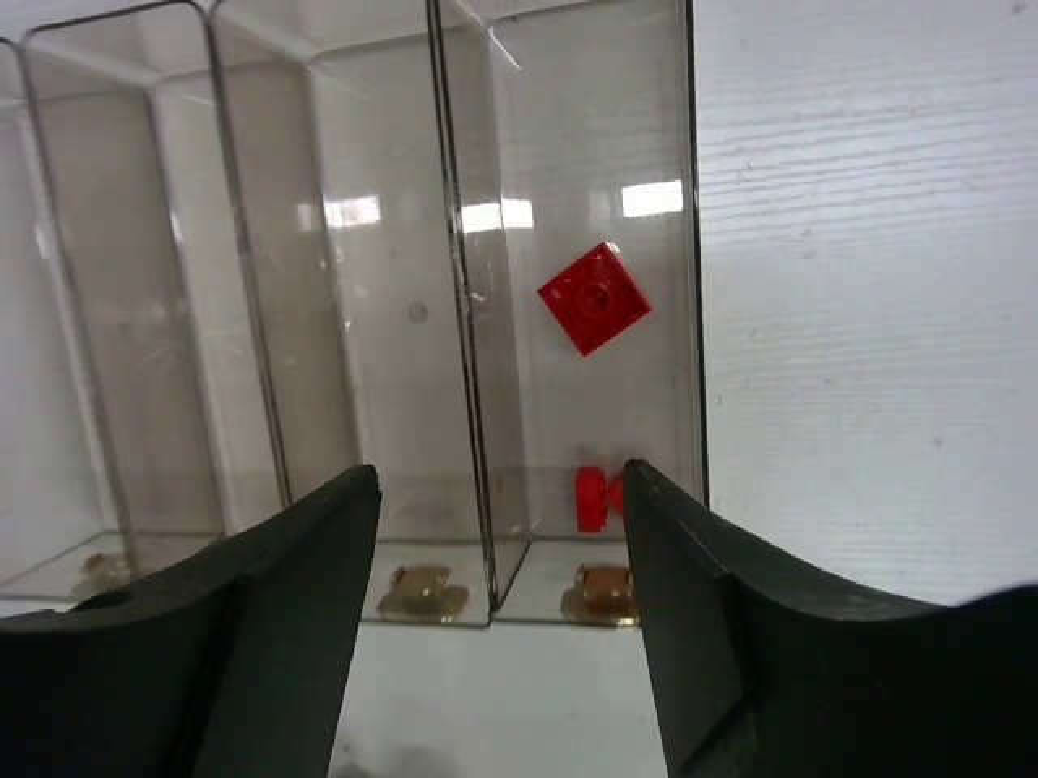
Operator: Teleop here, how wide is the red lego located at [596, 300] so I can set the jaws?
Robot: 3.1 cm
